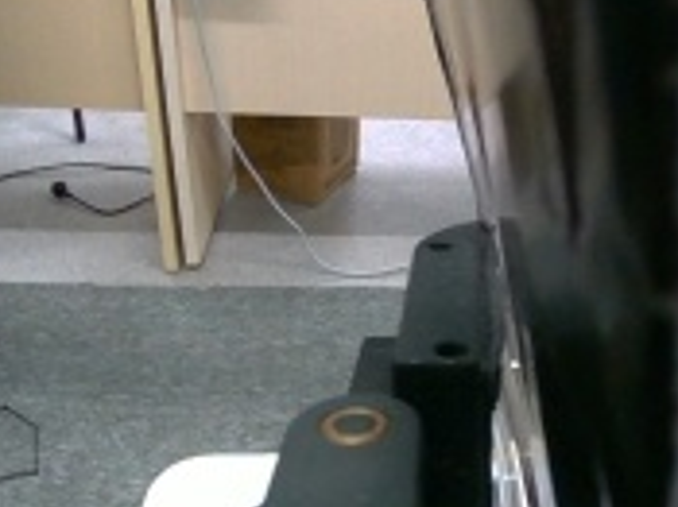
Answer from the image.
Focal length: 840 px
- distance from point (404, 268) to the wooden desk at (60, 1): 2.5 ft
- deeper of point (9, 164) and the wooden desk at (60, 1): Point (9, 164)
- point (300, 40) distance from lens: 4.7 ft
- closer to camera (point (222, 71) vs point (354, 145)): Point (222, 71)
- point (91, 381) depth value: 4.7 ft
